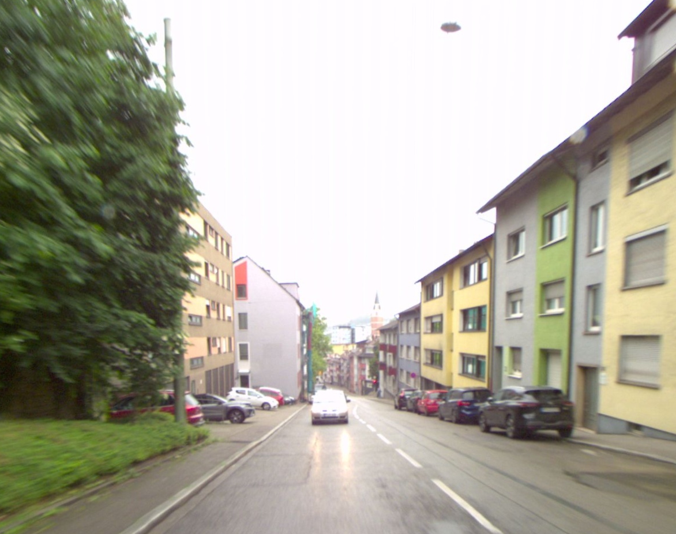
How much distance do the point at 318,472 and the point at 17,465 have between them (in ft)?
18.2

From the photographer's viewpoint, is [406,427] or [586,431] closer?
[586,431]

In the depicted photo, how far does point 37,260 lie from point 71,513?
346cm

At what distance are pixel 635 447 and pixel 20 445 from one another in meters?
14.0

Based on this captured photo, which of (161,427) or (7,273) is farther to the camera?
(161,427)

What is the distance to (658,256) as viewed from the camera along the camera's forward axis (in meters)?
14.9

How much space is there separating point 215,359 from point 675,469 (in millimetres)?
31941

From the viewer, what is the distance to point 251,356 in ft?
178

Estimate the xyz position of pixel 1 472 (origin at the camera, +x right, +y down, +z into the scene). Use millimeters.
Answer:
(-3940, 2351, 5598)

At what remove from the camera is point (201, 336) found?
33893 millimetres

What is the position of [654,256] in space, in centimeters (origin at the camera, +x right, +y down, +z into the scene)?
(853, -14, 1503)

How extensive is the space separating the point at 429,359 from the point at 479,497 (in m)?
39.9

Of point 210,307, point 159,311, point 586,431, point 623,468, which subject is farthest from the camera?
point 210,307

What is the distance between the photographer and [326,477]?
9098 mm

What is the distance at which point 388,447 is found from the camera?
45.5 feet

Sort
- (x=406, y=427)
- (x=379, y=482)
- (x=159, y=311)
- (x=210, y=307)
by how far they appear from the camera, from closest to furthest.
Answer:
(x=379, y=482)
(x=159, y=311)
(x=406, y=427)
(x=210, y=307)

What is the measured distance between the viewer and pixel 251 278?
182ft

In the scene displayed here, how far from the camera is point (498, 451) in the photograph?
12.9m

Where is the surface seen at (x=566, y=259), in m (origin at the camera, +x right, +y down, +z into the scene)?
(8.27, -0.10, 20.04)

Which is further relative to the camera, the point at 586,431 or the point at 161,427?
the point at 586,431

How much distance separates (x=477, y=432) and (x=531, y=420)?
4.53m

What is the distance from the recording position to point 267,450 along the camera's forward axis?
13802 mm

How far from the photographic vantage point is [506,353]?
25704 millimetres
